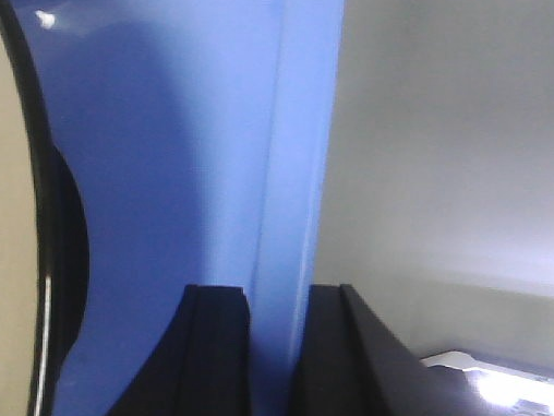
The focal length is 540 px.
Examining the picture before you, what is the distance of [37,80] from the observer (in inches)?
4.53

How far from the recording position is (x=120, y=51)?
0.620 ft

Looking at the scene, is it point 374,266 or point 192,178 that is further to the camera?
point 374,266

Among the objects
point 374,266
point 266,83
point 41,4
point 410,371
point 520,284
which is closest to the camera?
point 410,371

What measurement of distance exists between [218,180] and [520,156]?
0.911 m

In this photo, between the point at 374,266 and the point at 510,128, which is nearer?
the point at 510,128

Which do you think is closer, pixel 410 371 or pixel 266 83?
pixel 410 371

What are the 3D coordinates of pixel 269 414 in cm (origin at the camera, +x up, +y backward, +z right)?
(-3.7, -10.0, -0.1)

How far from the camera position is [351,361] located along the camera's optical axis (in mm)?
91

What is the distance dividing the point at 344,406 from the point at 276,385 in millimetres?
23

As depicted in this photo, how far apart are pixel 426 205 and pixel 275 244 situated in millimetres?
927

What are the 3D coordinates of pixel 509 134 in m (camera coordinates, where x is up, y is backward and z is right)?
(0.130, -0.962, 0.412)

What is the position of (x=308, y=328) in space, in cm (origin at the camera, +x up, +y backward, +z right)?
(-2.2, -9.9, 0.6)

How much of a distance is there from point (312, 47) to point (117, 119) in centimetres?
10.6

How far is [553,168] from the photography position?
0.990 metres

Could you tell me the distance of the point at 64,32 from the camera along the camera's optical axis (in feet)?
0.674

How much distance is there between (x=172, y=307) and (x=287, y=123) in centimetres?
10.6

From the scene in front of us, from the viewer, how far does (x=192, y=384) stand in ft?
0.270

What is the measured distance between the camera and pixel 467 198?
3.192ft

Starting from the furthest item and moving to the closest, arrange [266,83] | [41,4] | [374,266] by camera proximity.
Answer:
[374,266]
[41,4]
[266,83]

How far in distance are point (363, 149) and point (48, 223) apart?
0.998m

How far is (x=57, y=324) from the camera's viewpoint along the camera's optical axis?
108 millimetres

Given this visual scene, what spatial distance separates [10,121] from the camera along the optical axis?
155 mm
